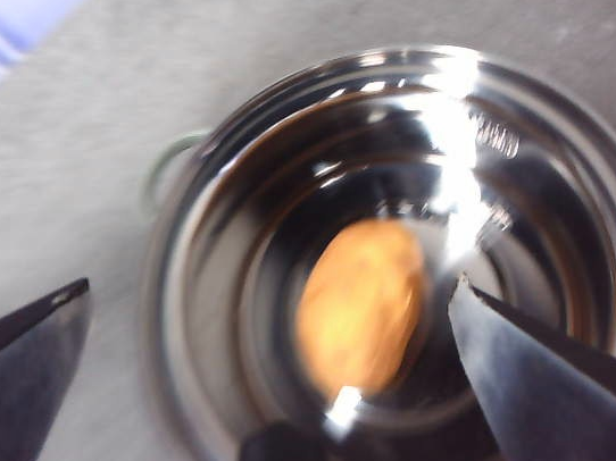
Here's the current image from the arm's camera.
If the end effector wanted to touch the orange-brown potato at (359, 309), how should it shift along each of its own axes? 4.3 cm right, 7.3 cm down, 10.0 cm forward
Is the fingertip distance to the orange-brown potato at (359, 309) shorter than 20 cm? yes
